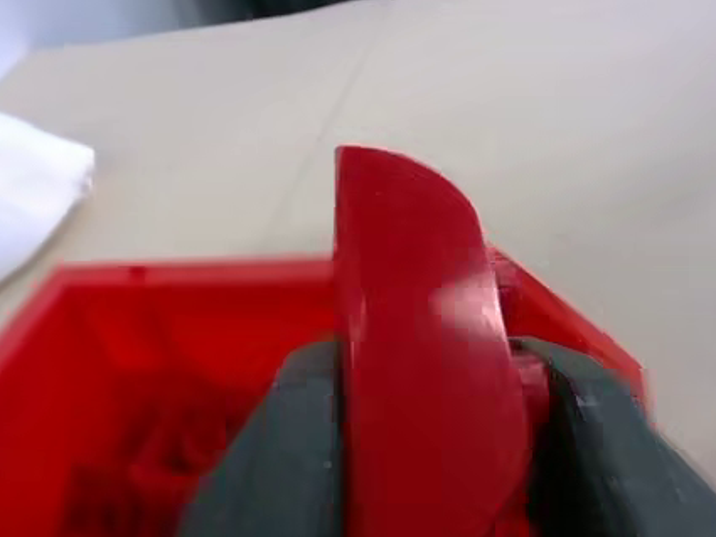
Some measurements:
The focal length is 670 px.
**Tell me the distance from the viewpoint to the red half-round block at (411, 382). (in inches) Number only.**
2.7

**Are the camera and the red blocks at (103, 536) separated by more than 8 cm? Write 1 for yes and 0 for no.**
1

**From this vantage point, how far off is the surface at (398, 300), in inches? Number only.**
3.1

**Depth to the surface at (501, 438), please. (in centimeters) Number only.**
6.5

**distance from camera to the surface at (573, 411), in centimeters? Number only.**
6.7

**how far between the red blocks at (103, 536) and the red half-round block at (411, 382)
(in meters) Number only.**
0.174

